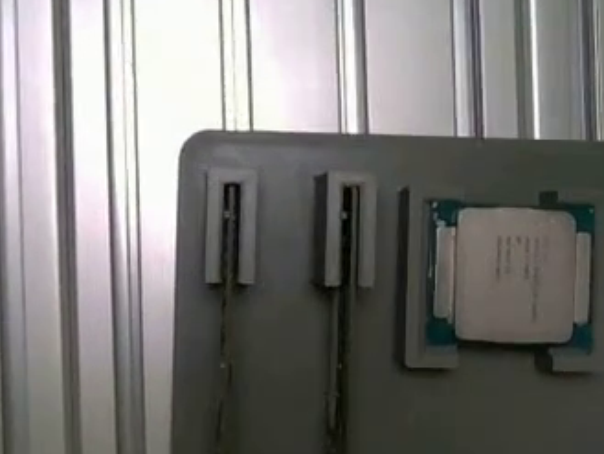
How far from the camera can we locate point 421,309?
237 millimetres

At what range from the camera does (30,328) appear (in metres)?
0.24

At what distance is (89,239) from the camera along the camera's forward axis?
0.791 feet

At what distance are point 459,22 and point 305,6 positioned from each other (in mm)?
54

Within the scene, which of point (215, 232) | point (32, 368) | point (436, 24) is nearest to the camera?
point (215, 232)

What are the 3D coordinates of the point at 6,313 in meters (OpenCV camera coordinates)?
(-0.102, 0.030, 0.237)

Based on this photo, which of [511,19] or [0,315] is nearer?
[0,315]

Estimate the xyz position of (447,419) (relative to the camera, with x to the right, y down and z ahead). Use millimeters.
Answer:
(47, 64, 247)

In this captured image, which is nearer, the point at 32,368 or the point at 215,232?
the point at 215,232

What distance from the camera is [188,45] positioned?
24.8cm

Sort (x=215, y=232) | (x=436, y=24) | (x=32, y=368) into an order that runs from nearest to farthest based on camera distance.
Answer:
(x=215, y=232) → (x=32, y=368) → (x=436, y=24)

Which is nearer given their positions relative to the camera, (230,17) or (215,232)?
(215,232)

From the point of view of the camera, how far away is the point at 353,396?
24.3cm

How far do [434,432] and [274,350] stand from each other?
60mm

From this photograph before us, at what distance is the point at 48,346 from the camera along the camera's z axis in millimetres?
237

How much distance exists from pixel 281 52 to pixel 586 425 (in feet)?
0.53

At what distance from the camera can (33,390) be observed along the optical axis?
236 mm

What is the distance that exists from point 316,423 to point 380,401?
0.02 m

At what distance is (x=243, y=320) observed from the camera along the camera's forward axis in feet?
0.78

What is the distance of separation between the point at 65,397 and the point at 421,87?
0.16 meters

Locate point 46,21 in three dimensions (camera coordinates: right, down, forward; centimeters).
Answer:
(-8.8, -7.1, 24.1)

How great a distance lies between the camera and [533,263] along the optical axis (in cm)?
23.9
